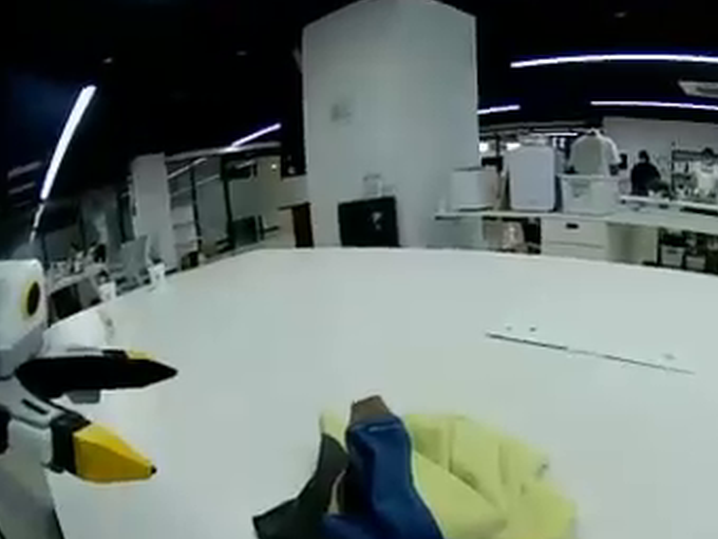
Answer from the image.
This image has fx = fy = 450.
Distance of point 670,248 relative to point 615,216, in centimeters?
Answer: ~259.5 cm.
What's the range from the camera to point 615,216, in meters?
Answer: ~2.168 m.
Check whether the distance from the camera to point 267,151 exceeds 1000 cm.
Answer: No.
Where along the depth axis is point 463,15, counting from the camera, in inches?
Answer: ~131.8 in.
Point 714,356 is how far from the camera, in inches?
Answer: ~17.1 in.
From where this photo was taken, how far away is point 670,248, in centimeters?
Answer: ~394.8 cm.
